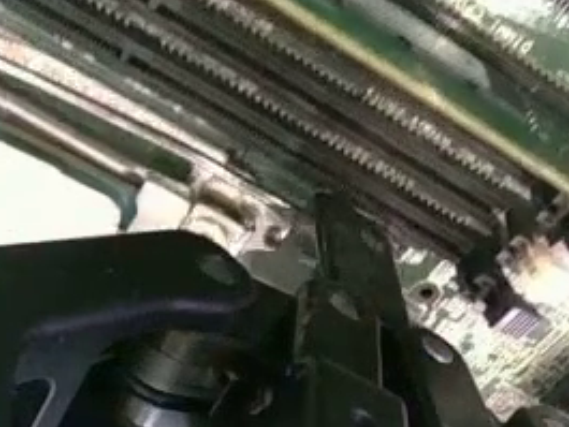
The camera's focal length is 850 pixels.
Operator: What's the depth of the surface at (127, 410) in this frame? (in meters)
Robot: It's 0.106 m away.
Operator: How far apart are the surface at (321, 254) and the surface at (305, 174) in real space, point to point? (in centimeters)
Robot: approx 2.5 cm
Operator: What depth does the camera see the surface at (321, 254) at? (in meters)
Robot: Maybe 0.137 m.
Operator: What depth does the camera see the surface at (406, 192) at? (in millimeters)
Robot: It's about 159 mm away.
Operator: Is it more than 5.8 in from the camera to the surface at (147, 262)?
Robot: no
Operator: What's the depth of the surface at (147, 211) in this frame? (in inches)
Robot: Depth: 6.2 in.
